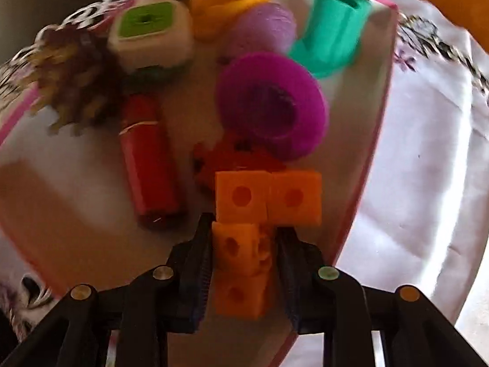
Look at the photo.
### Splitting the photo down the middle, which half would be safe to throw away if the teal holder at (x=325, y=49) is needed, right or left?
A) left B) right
A

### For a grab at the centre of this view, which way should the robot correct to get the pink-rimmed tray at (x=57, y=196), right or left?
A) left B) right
A

